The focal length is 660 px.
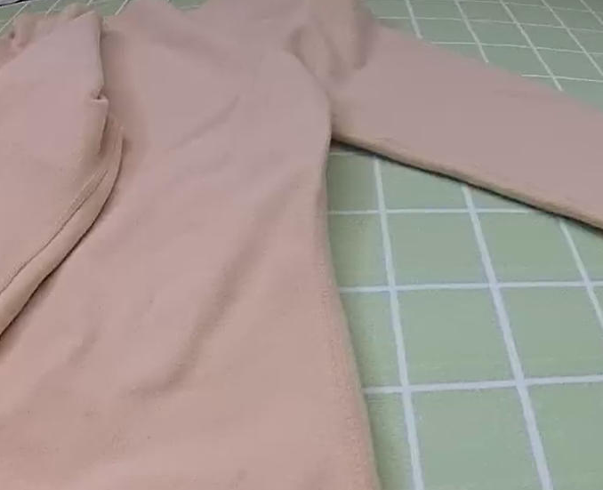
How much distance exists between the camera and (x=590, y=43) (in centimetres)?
42.8

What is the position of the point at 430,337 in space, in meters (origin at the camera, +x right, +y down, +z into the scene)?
(0.044, 0.031, 0.222)

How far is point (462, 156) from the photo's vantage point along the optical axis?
0.994 feet

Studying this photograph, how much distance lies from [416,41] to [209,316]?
0.266m

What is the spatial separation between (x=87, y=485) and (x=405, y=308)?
12.4 centimetres

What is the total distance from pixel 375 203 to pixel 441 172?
0.119 ft

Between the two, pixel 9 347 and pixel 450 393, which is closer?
pixel 450 393

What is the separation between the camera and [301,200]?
0.265 meters

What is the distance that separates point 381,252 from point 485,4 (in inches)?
12.46

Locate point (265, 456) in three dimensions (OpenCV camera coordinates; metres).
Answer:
(-0.012, 0.061, 0.187)

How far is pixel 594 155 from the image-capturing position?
304 mm

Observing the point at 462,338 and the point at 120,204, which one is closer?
the point at 462,338

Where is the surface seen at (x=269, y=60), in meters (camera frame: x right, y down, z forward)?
(-0.020, -0.105, 0.366)

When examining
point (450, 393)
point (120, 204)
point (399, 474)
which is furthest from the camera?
point (120, 204)

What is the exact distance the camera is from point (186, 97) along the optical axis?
359 mm

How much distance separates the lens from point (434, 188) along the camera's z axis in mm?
290

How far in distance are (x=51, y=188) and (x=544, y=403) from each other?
230 millimetres

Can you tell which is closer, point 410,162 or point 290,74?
point 410,162

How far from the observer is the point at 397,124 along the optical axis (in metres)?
0.328

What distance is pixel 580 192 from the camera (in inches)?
10.95

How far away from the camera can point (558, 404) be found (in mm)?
196

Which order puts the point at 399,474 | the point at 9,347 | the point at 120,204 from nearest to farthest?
the point at 399,474, the point at 9,347, the point at 120,204

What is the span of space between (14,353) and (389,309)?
5.46 inches
